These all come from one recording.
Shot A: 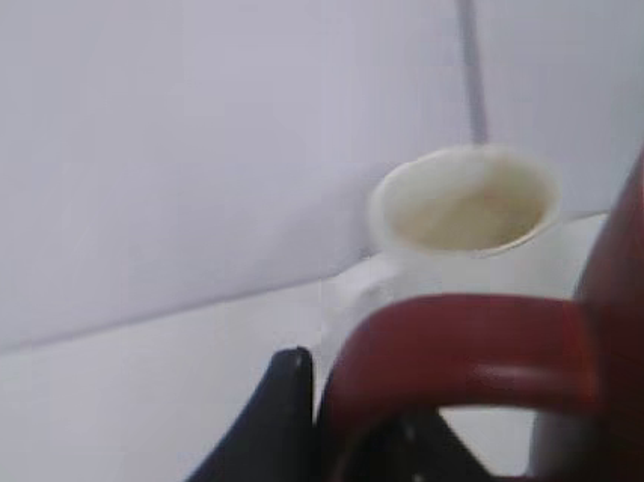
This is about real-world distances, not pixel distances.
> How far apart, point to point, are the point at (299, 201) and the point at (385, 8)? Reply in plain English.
The distance is about 11.1 centimetres.
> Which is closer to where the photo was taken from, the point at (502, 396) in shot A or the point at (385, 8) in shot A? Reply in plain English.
Going with the point at (502, 396) in shot A.
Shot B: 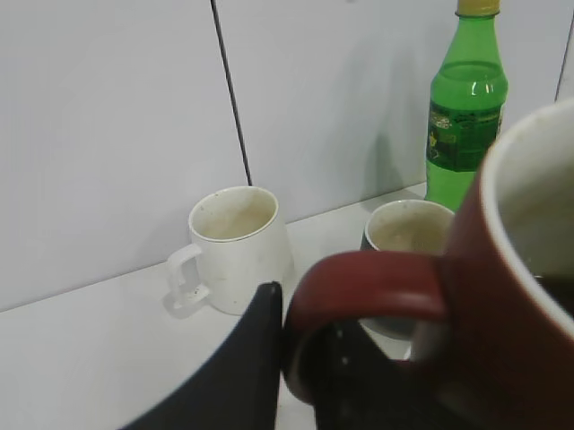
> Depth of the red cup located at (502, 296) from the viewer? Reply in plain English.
It's about 7.1 centimetres away.
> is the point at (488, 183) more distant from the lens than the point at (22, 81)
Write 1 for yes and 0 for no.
0
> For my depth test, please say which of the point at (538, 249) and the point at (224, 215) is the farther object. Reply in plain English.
The point at (224, 215) is more distant.
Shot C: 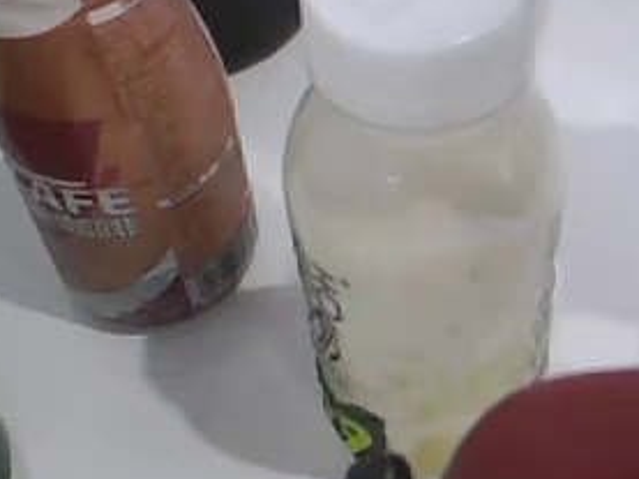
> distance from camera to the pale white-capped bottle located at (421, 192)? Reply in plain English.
Estimated at 19.6 centimetres.
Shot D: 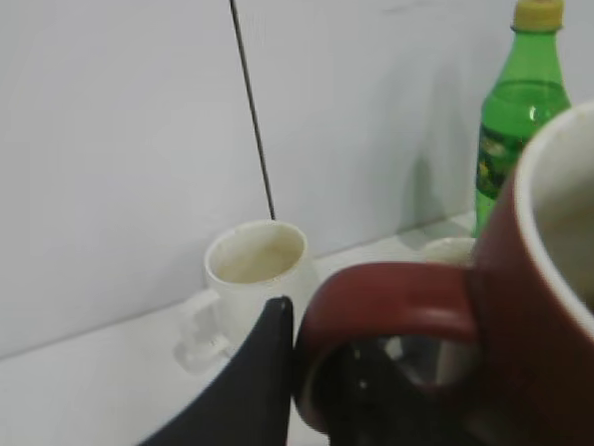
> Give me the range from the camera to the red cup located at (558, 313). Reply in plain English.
Approximately 6.6 centimetres.
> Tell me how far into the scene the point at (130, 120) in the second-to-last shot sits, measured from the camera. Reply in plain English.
I'd estimate 26.4 centimetres.
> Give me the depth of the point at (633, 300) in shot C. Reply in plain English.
Around 30.6 centimetres.
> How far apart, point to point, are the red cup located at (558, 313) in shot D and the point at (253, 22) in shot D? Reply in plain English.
It comes to 34.5 centimetres.
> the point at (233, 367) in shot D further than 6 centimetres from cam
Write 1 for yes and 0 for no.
1
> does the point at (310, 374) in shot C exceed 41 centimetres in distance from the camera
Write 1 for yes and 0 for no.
0
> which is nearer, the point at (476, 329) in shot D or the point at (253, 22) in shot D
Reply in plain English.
The closer one is the point at (476, 329) in shot D.
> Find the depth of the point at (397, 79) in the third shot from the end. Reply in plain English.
The camera is 46.3 centimetres from the point at (397, 79) in the third shot from the end.
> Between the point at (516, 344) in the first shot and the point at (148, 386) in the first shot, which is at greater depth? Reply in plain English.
My answer is the point at (148, 386) in the first shot.
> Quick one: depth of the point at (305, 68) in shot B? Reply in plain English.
Its depth is about 42.3 centimetres.
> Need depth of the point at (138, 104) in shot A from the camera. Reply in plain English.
The camera is 35.2 centimetres from the point at (138, 104) in shot A.
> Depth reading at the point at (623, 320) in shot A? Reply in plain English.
It's roughly 8.4 centimetres from the lens.
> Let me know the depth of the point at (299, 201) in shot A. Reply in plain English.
It's 39.7 centimetres away.
